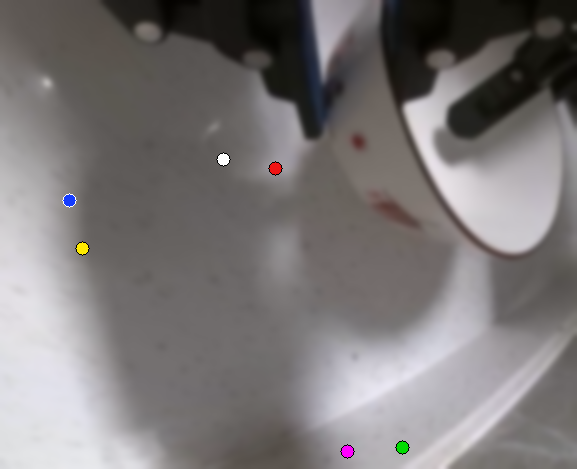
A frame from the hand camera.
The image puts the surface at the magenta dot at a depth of 151 mm.
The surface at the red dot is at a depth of 161 mm.
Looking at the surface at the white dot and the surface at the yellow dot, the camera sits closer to the surface at the yellow dot.
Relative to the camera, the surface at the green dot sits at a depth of 146 mm.
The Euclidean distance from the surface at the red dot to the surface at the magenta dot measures 139 mm.
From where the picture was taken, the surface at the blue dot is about 124 mm away.
